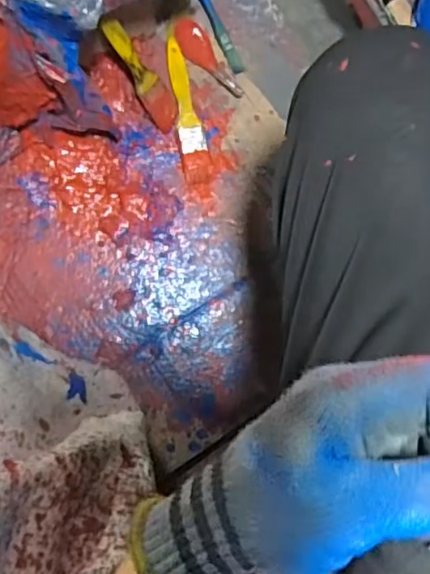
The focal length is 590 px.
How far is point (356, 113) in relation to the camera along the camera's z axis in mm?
328

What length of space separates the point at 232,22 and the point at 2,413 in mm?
579

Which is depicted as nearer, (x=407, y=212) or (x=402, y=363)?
(x=402, y=363)

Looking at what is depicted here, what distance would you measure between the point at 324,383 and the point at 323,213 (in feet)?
0.503

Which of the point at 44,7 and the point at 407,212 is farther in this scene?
the point at 44,7

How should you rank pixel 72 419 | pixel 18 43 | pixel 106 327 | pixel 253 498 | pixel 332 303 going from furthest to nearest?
1. pixel 106 327
2. pixel 18 43
3. pixel 72 419
4. pixel 332 303
5. pixel 253 498

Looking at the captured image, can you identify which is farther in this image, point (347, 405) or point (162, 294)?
point (162, 294)

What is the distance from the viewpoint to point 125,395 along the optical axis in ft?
1.704

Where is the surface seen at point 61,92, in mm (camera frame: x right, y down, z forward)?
(-148, -188, 570)

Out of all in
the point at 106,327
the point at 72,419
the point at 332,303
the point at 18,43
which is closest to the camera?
the point at 332,303

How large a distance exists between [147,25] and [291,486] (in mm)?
635

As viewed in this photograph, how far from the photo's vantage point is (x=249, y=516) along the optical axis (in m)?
0.217

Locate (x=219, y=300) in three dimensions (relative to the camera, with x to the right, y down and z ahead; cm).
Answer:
(0.6, 1.6, 71.5)

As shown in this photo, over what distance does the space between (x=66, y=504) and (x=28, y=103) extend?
0.410 m

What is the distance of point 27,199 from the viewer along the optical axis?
69.9 centimetres

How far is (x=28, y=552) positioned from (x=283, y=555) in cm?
18.9

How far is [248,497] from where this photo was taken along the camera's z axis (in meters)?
0.221

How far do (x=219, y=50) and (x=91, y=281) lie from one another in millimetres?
330

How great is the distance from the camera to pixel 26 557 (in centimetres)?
33.7

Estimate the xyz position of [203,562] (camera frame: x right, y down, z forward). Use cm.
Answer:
(-0.4, 10.3, 22.4)

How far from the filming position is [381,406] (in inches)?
8.51

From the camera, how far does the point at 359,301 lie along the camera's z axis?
0.346 metres

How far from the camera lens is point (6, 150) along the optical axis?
0.665m
